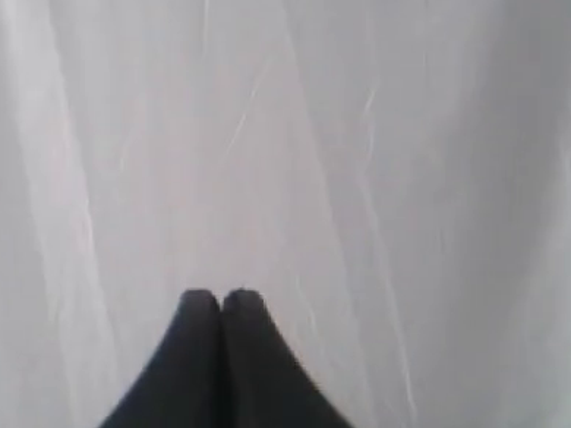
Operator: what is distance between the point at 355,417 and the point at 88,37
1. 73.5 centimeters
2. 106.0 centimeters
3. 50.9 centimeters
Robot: 3
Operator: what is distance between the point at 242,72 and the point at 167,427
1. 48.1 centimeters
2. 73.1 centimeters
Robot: 2
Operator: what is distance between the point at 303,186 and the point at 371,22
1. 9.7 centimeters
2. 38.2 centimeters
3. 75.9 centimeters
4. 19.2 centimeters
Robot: 4
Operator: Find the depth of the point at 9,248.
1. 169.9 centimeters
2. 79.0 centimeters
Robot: 2
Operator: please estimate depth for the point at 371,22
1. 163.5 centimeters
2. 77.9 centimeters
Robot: 2
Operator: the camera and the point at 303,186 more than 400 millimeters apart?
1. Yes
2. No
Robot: 1
